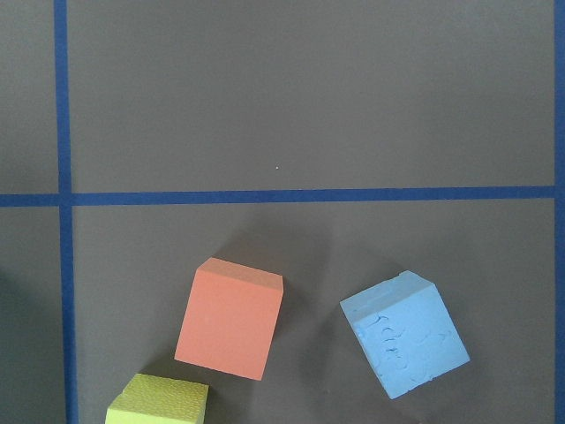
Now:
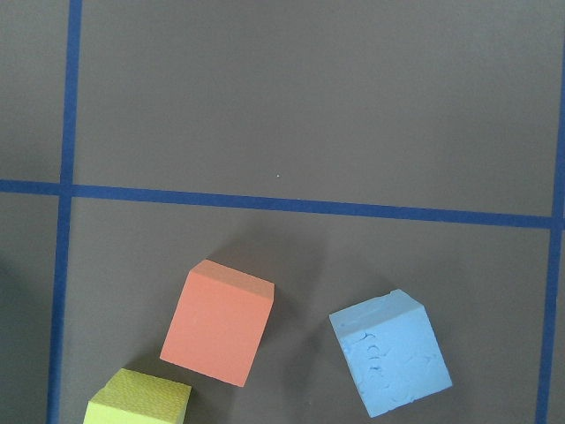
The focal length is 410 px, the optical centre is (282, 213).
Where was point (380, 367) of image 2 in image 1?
[395, 349]
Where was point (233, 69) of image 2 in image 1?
[223, 63]
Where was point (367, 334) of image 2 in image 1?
[380, 317]
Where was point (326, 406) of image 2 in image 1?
[344, 394]
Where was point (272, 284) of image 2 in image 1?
[280, 276]
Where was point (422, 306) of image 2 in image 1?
[433, 285]
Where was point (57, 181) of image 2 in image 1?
[56, 191]
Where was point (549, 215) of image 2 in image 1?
[552, 183]
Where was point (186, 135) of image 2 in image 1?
[181, 134]
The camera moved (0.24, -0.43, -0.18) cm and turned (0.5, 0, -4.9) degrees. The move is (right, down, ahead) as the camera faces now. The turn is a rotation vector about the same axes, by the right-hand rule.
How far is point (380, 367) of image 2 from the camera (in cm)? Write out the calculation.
In image 1: (395, 349)
Lens distortion: small
Without the rotation = (395, 349) rotated by (-0.5, 0, 4.9) degrees = (383, 362)
Disparity in y = 362 - 367 = -5 px, too small to triangulate
Depth: about 27.8 cm
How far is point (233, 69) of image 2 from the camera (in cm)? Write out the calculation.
In image 1: (223, 63)
Lens distortion: small
Without the rotation = (223, 63) rotated by (-0.5, 0, 4.9) degrees = (236, 63)
Disparity in y = 63 - 69 = -6 px, too small to triangulate
Depth: about 32.7 cm
